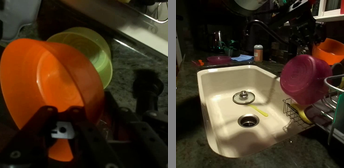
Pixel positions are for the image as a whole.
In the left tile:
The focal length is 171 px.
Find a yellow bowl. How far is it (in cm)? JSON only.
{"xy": [104, 58], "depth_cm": 26.0}
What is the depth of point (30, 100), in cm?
22.5
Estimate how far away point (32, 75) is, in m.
0.22
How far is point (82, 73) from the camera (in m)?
0.14
